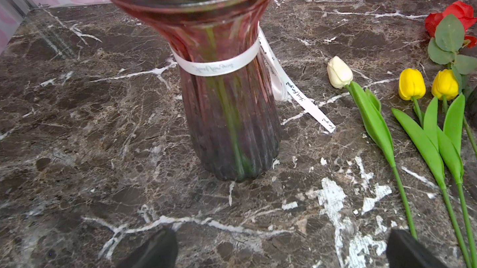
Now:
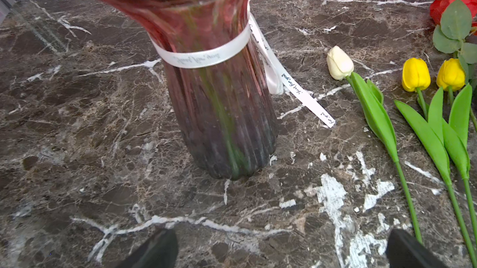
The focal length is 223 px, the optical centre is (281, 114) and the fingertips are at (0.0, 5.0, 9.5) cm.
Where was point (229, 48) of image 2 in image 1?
[241, 59]
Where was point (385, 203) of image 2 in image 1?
[383, 206]
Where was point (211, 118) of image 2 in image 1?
[221, 123]
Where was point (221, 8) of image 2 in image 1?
[238, 26]
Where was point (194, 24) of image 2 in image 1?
[213, 39]
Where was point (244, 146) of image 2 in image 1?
[250, 150]
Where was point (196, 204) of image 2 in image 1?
[202, 205]
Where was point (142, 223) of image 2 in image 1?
[150, 222]
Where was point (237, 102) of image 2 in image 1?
[245, 108]
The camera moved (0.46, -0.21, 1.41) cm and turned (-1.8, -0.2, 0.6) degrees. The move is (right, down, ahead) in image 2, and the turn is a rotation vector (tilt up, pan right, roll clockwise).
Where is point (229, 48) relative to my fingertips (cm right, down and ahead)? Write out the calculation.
In image 1: (241, 59)
Lens distortion: small
Corrected for the turn = (241, 59) rotated by (1.8, 0.2, -0.6) degrees = (241, 52)
Parallax in x = 241 - 229 = 12 px
Pixels from centre = 241 - 281 = -40 px
Depth = (focal length * move right - pixels from centre * move ahead) / parallax = (223 * 0.46 - (-40) * 1.41) / 12 = (102.58 - (-56.4)) / 12 = 158.98 / 12 = 13.2 cm
Right of the camera ~ -3.1 cm
Down from the camera ~ -3.7 cm
Offset = (right, down, depth) - fingertips = (-3.1, -3.7, 13.2) - (0.0, 5.0, 9.5) = (-3.1, -8.7, 3.7) cm
Between the fingers? no
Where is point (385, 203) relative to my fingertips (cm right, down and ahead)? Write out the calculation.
In image 1: (383, 206)
Lens distortion: small
Corrected for the turn = (383, 206) rotated by (1.8, 0.2, -0.6) degrees = (384, 197)
Parallax in y = 197 - 203 = -6 px, too small to triangulate
Depth ~ 24.9 cm
Right of the camera ~ 11.7 cm
Down from the camera ~ 9.3 cm
Offset = (right, down, depth) - fingertips = (11.7, 9.3, 24.9) - (0.0, 5.0, 9.5) = (11.7, 4.3, 15.4) cm
Between the fingers? no
